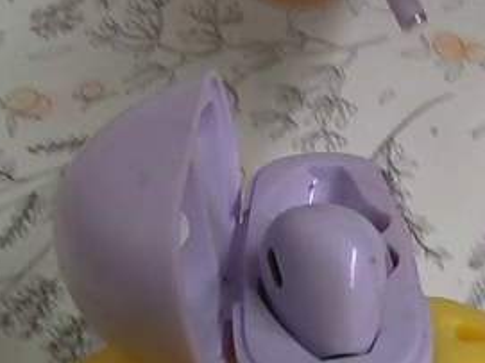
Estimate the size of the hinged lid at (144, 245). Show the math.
True size: about 2.7 cm
Endpoints: (136, 356), (155, 98)
Size in the image = sqrt((155 - 136)^2 + (356 - 98)^2) = 259 px
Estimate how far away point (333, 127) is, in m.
0.21
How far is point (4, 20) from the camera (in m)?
0.24
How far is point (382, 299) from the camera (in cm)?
6.8
